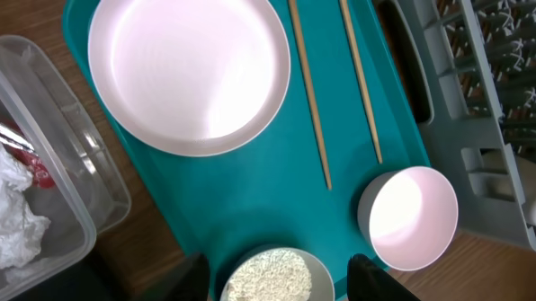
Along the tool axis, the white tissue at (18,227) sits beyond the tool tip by 5.0 inches.
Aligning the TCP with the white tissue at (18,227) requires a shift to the left.
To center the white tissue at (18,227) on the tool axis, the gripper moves 8.8 inches to the left and 3.5 inches down.
